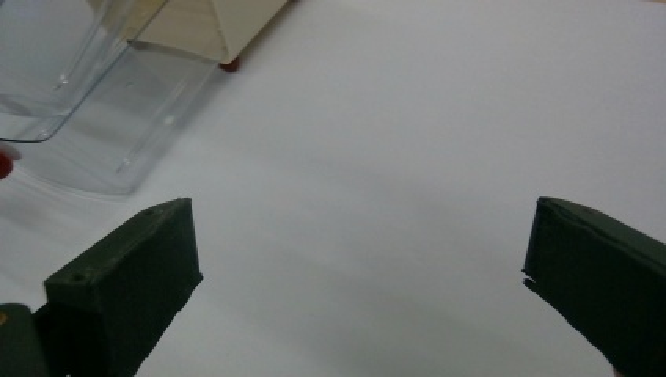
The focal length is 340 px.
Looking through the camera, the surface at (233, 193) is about 0.205 meters away.
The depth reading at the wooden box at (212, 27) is 0.245 meters.
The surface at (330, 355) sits 0.152 meters from the camera.
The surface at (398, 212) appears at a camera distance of 0.191 meters.
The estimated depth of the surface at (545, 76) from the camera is 0.250 meters.
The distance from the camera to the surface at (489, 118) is 0.229 meters.
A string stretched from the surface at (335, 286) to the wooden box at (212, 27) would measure 0.201 meters.
